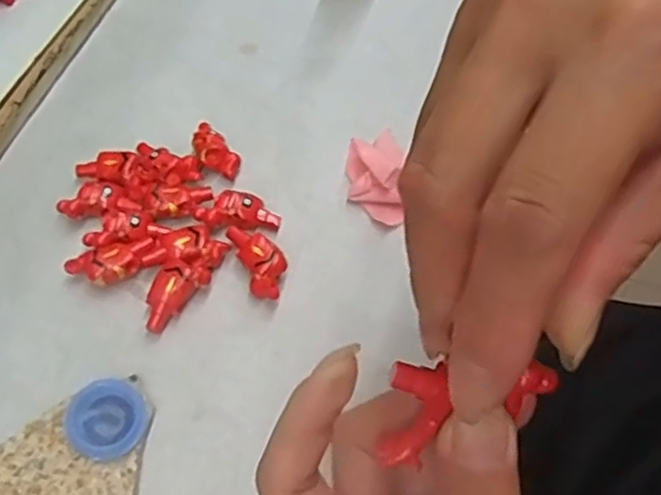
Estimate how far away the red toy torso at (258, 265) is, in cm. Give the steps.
Edge pixels: (237, 227), (270, 300)
Real span: about 3.5 cm
Apparent span = sqrt((270 - 237)^2 + (300 - 227)^2) = 80 px
Focal length: about 690 px
Distance = focal length * real span / apparent span = 690 * 3.5 / 80 = 30.2 cm
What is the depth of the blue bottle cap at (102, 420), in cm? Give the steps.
Edge pixels: (64, 419), (150, 419)
Real span: about 3.2 cm
Apparent span = 150 - 64 = 86 px
Distance = focal length * real span / apparent span = 690 * 3.2 / 86 = 25.7 cm
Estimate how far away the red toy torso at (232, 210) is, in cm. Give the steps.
Edge pixels: (193, 215), (281, 218)
Real span: about 4.0 cm
Apparent span = sqrt((281 - 193)^2 + (218 - 215)^2) = 88 px
Distance = focal length * real span / apparent span = 690 * 4.0 / 88 = 31.4 cm
